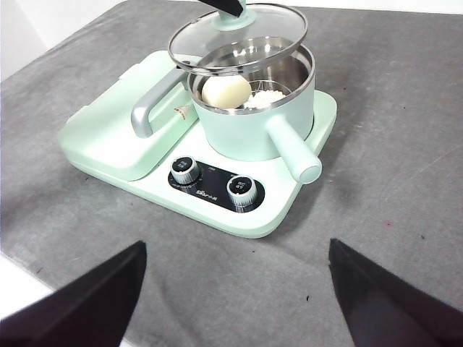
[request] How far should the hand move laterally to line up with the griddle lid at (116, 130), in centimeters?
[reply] 16.7 cm to the left
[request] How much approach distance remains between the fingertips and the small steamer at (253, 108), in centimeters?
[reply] Around 25.2 cm
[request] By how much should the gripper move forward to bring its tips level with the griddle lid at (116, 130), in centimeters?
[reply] Around 34.0 cm
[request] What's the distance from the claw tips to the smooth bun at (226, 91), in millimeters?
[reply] Around 304 mm
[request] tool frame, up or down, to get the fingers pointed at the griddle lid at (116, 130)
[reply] Down
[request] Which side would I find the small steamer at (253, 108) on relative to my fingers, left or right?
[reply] Right
